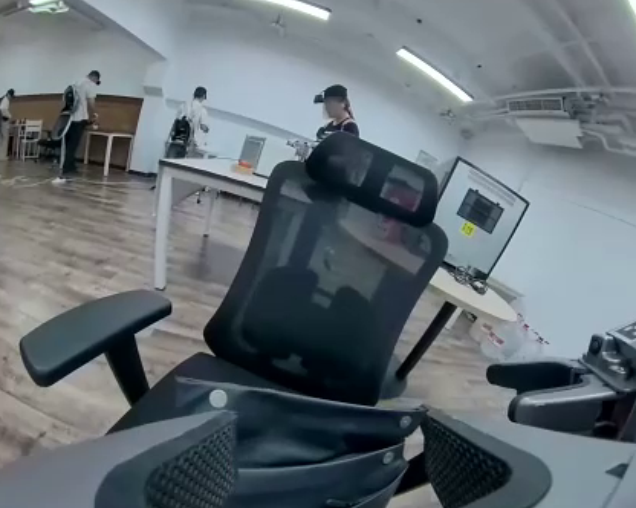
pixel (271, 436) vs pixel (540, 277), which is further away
pixel (540, 277)
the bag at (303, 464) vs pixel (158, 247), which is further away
pixel (158, 247)
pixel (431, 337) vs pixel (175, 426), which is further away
pixel (431, 337)
